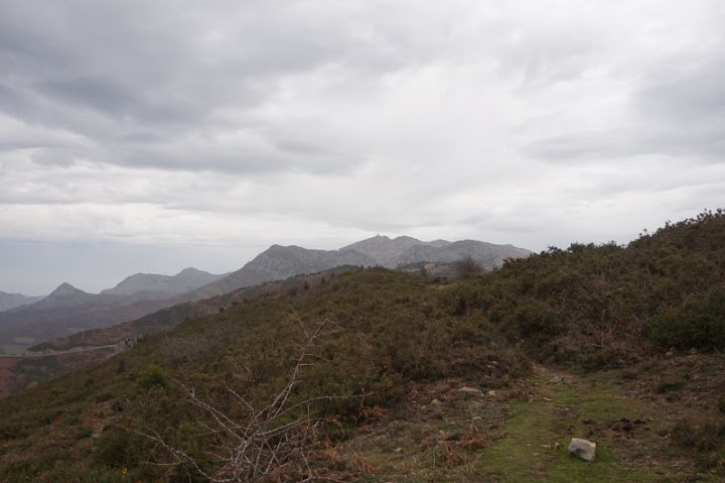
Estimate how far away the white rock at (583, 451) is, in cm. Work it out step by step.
Opposite edges: (568, 444), (596, 453)
Actual size ≈ 35.0 cm
Size in the image = √((596 − 568)² + (453 − 444)²) = 29 px
Focal length ≈ 430 px
Distance = focal length × actual size / size in the image = 430 × 35.0 / 29 = 519.0 cm
